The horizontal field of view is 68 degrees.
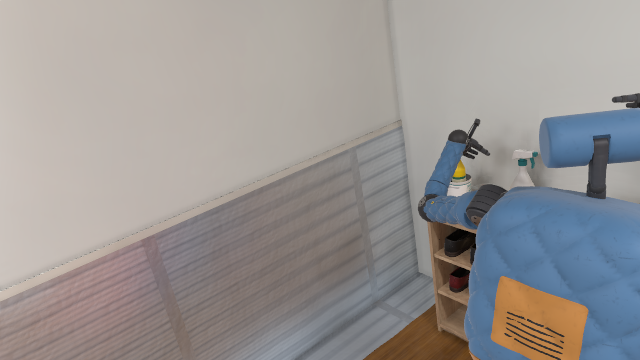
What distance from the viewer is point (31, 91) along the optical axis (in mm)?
1391

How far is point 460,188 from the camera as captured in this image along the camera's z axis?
6.563 ft

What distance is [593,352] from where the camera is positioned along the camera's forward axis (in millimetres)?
901

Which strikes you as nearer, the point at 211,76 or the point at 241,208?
the point at 211,76

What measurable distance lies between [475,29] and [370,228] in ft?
3.461

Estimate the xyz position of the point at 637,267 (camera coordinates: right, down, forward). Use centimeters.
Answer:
(57.0, 15.7, 85.1)

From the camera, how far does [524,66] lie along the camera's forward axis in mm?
1800

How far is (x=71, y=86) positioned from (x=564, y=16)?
1.633 metres

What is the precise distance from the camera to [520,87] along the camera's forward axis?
1.843 metres

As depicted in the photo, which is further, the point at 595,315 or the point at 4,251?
the point at 4,251

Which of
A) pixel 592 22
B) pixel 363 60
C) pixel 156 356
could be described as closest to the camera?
pixel 592 22

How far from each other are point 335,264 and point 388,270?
399 mm

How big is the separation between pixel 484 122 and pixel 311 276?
1.037 metres

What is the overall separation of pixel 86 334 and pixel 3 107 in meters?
0.784

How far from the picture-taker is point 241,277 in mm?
1972

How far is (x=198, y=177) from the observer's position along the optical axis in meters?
1.774

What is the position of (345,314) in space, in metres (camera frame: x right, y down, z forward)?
(0.130, 0.684, 2.410)

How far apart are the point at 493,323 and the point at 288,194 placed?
1143 mm

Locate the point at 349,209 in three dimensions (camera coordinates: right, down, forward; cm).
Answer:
(14.3, 14.3, 229.0)

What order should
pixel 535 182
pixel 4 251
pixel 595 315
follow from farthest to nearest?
pixel 535 182 → pixel 4 251 → pixel 595 315

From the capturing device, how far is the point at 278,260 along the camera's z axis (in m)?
2.077

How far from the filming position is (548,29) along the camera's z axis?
5.521 feet

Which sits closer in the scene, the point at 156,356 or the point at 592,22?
the point at 592,22
